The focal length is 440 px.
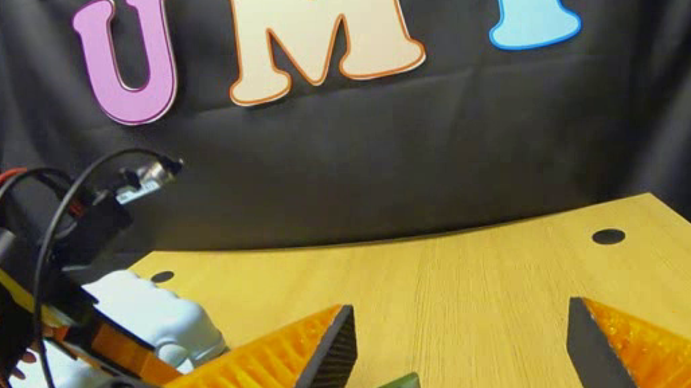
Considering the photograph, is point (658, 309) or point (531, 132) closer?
point (658, 309)

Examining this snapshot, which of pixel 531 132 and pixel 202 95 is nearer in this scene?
pixel 531 132

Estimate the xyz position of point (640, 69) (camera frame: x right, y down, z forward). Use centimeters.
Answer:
(53.4, -24.8, 61.5)

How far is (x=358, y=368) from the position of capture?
51.6cm

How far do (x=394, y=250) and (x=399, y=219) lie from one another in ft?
0.230

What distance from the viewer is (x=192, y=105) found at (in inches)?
31.51

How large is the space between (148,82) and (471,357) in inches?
30.98

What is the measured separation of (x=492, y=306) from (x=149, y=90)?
30.01 inches

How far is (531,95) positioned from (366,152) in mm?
320

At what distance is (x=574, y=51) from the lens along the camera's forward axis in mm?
630

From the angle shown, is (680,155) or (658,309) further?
(680,155)

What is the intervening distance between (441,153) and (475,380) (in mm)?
460

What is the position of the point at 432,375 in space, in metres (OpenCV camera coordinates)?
(0.087, 0.251, 0.469)

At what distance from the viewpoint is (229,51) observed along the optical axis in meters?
0.751

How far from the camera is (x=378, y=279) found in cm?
71.3

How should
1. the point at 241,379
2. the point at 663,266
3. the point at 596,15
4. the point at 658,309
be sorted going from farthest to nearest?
the point at 596,15 → the point at 663,266 → the point at 658,309 → the point at 241,379

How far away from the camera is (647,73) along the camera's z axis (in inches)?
24.12

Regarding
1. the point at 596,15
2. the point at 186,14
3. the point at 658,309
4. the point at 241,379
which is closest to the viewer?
the point at 241,379

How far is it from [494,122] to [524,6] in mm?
246

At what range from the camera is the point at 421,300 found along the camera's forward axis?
2.059 ft

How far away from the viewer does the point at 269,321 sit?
66.2 cm

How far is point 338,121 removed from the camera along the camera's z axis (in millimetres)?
764

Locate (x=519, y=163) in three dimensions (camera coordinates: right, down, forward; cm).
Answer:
(31.5, -5.9, 73.1)
